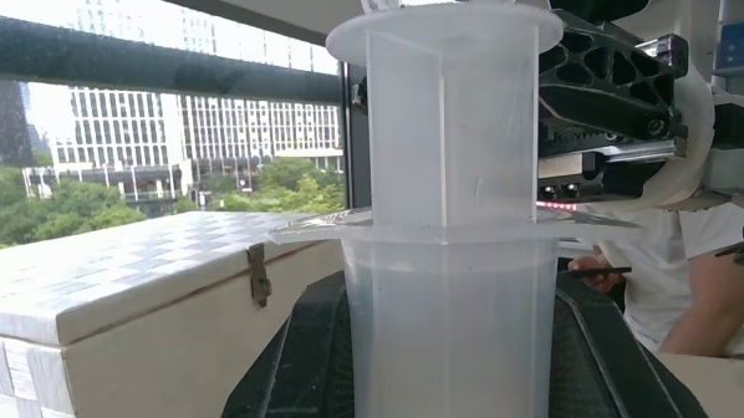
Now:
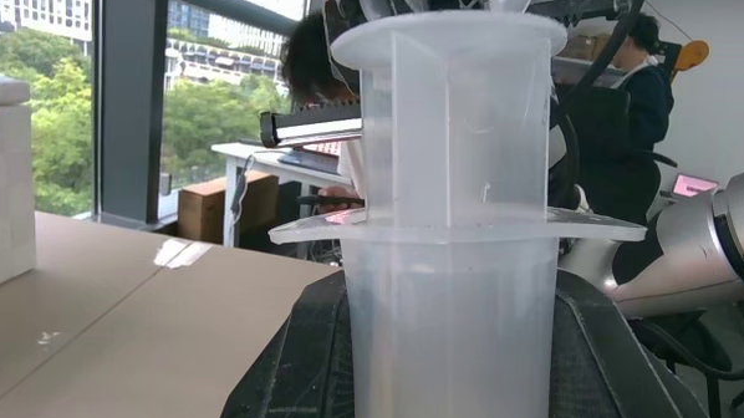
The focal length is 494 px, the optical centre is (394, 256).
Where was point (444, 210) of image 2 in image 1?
moved
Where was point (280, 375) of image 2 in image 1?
on the gripper
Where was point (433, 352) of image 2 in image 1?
moved
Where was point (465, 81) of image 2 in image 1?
moved
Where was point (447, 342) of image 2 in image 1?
moved
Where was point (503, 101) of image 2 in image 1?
moved
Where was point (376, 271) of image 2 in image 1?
moved
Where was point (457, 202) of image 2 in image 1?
moved
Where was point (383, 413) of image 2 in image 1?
moved
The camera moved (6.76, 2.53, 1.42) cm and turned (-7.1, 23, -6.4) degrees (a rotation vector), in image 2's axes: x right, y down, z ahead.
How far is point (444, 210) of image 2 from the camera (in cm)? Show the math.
Match in image 1: it moved, so can't triangulate
Depth by eye ≈ 7.2 cm
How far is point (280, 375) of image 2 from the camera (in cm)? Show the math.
Match in image 1: it moves with the camera, so can't triangulate
Depth by eye ≈ 6.6 cm
